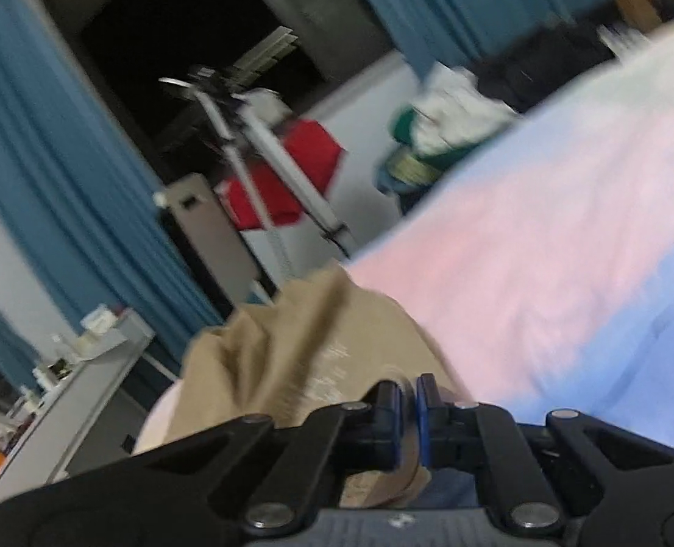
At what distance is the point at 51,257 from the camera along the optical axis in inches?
71.06

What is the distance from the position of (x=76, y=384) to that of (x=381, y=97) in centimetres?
150.5

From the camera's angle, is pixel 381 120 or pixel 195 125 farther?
pixel 195 125

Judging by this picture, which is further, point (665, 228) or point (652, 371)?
point (665, 228)

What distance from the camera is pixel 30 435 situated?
1.041 meters

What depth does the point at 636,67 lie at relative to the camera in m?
0.481

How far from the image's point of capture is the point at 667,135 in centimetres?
34.4

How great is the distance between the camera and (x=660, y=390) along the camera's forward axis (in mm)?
184

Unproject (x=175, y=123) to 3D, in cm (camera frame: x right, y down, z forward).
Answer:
(-83.5, -74.5, 209.5)

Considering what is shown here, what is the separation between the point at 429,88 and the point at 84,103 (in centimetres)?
139.5

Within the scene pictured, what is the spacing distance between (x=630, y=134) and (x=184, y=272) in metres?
1.707

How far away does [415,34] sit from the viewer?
1.427m

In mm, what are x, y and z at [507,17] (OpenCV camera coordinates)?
(605, -967, 1404)

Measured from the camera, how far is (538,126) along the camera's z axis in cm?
53.1

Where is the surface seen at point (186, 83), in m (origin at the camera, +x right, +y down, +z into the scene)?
(-0.424, -0.512, 1.111)

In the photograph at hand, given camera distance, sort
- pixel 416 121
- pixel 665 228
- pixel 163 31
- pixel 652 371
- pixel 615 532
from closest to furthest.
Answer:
pixel 615 532 → pixel 652 371 → pixel 665 228 → pixel 416 121 → pixel 163 31

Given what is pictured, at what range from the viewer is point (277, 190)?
1.331 meters

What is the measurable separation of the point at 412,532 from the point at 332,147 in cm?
137.6

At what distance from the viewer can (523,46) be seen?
1079mm

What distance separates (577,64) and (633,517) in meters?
1.269

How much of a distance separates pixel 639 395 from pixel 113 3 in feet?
7.959

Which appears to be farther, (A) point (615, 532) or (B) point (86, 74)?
(B) point (86, 74)

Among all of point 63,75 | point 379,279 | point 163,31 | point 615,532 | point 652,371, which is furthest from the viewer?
point 163,31
